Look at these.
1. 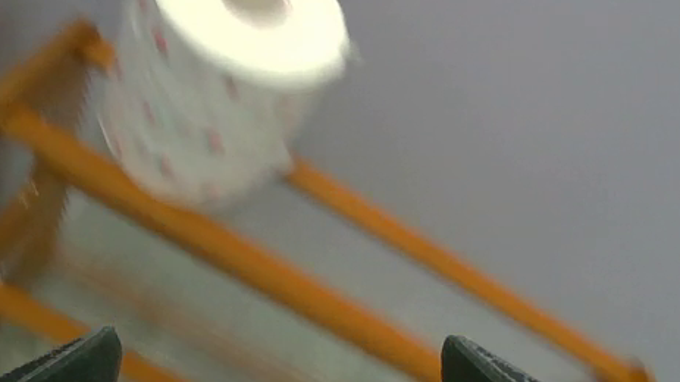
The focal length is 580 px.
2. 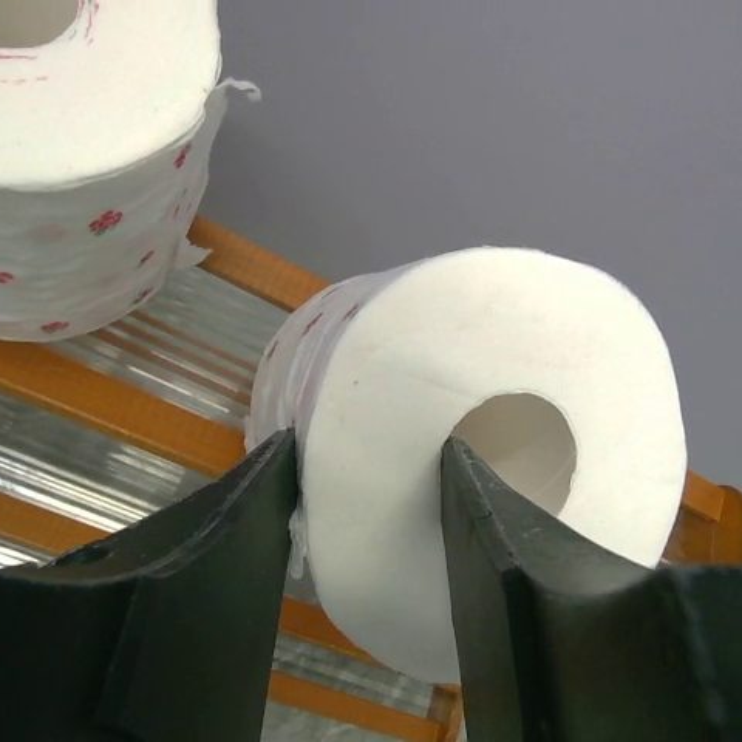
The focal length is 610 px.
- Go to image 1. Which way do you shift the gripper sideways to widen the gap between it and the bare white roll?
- Right.
